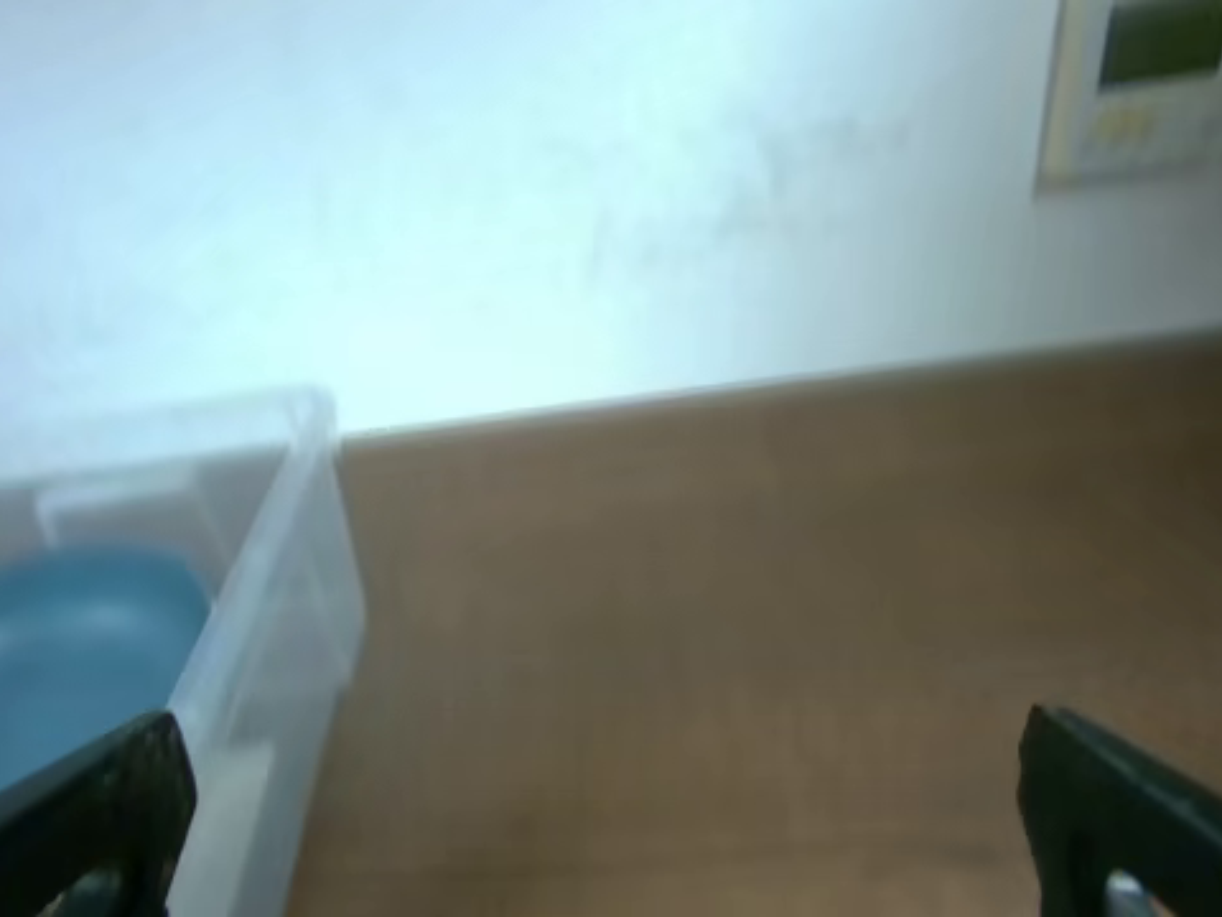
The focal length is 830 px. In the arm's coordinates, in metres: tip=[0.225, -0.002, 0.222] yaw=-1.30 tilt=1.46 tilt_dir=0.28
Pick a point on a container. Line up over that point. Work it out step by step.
Container: at (204, 482)
Going straight down, the gripper lands: below the image
Gap right in the image: about -0.234 m
Gap up in the image: about 0.322 m
Image right, in the arm's axes = (cos(yaw), sin(yaw)) = (cos(-1.30), sin(-1.30)) = (0.267, -0.964)
Image up, in the arm's axes = (-sin(yaw), cos(yaw)) = (0.964, 0.267)
Move = gap right * image right + gap up * image up = -0.234 * (0.267, -0.964) + 0.322 * (0.964, 0.267) = (0.248, 0.312) m
Target = tip + move = (0.225, -0.002) + (0.248, 0.312) = (0.473, 0.310) m
Distance to move = sqrt(0.248^2 + 0.312^2) = 0.399 m
Lined up to begin with (within 0.02 m)? 0.399 >= 0.02, so no
